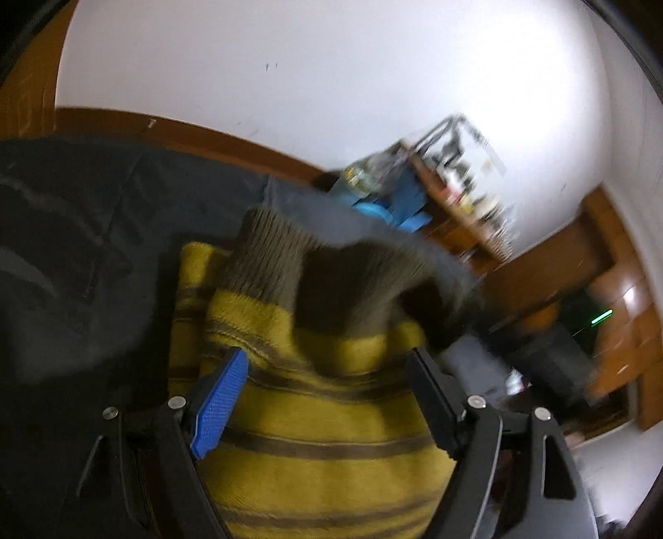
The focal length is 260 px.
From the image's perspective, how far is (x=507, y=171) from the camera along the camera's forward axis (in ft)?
5.30

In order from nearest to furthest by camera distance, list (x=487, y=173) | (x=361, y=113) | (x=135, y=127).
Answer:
(x=135, y=127) → (x=361, y=113) → (x=487, y=173)

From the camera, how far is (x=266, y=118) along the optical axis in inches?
42.75

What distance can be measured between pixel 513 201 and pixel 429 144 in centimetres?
128.5

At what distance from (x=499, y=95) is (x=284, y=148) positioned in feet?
4.60

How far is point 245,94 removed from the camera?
92.4 cm

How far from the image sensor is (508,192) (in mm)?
1844

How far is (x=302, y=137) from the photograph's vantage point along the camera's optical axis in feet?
4.11

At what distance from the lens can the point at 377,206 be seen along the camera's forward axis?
159.5 centimetres

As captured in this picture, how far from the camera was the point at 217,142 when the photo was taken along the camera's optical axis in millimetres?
1115

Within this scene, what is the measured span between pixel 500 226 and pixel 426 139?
123.8cm

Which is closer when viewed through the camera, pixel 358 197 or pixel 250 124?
pixel 250 124

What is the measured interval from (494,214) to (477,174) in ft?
1.73

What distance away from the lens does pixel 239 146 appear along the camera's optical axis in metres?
1.19

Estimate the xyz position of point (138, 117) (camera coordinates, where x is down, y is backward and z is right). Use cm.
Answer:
(-77.2, -78.1, -91.3)

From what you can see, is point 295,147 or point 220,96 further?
point 295,147

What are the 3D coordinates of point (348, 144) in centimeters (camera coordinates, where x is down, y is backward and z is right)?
(-78.7, -136.1, 11.0)
